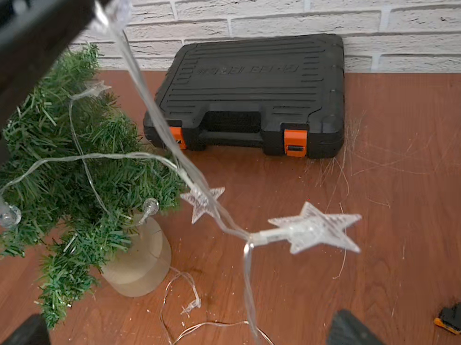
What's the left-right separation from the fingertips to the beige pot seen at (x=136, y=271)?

Seen from the wrist camera, the beige pot seen at (x=136, y=271) is offset from the fingertips by 0.079 m to the left.

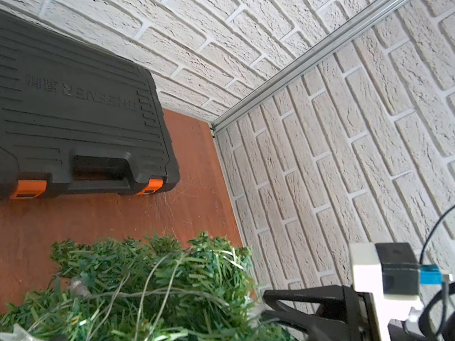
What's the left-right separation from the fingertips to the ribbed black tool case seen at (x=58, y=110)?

Seen from the wrist camera, the ribbed black tool case seen at (x=58, y=110) is offset from the fingertips by 0.204 m to the left.

